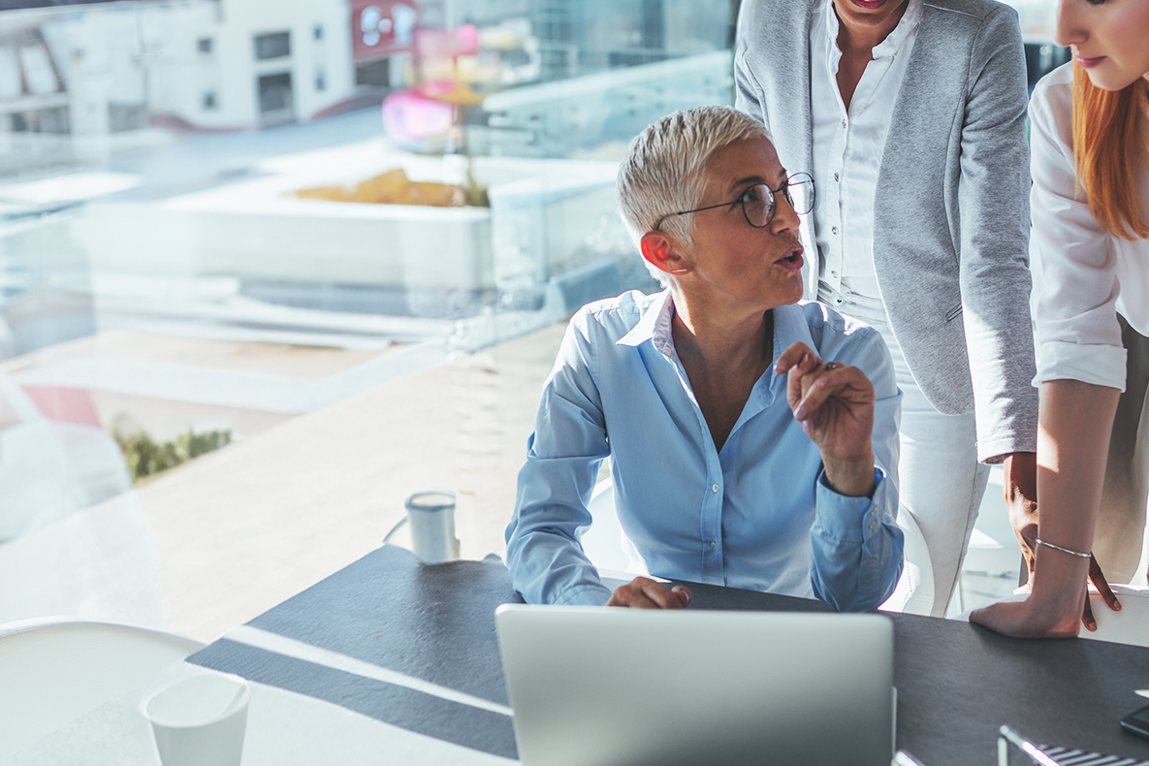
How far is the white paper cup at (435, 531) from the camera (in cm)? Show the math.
Edges: (432, 490), (432, 563)
Physical size ≈ 8.4 cm
Size in the image = 563 − 490 = 73 px
Focal length ≈ 1340 px
Distance from the camera = focal length × physical size / size in the image = 1340 × 8.4 / 73 = 154.2 cm
